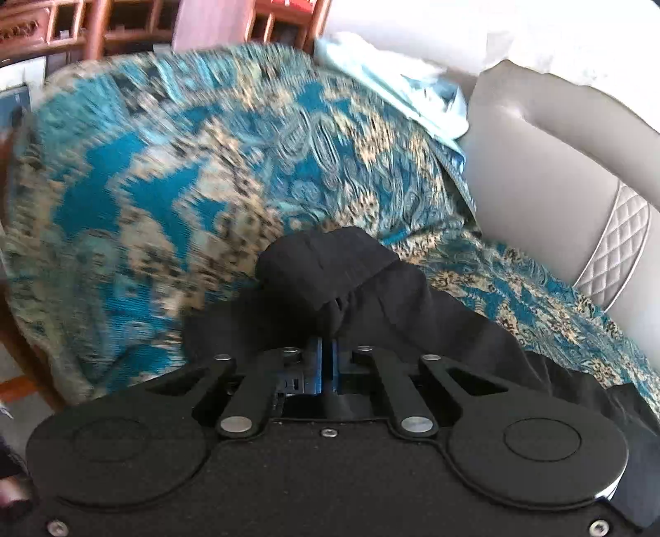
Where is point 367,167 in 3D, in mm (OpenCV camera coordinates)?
(42, -99, 315)

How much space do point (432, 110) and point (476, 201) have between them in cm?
17.7

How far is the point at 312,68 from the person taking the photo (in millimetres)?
348

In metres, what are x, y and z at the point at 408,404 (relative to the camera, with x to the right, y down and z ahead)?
(0.019, 0.034, 0.066)

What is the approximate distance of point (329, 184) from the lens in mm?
266

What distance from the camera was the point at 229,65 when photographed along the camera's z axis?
0.209 meters

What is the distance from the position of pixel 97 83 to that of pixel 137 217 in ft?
0.376

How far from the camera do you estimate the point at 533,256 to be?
0.434 meters

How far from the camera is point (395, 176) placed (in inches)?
13.79

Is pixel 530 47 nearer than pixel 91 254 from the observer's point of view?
No

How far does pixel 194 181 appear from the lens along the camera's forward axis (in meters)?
0.181

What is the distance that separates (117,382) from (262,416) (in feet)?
0.460

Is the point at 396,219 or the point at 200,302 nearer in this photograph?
the point at 200,302

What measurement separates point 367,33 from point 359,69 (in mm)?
612

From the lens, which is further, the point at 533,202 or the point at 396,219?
the point at 533,202

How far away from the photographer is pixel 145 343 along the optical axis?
0.158 metres

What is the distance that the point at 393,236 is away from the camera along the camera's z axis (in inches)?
13.20
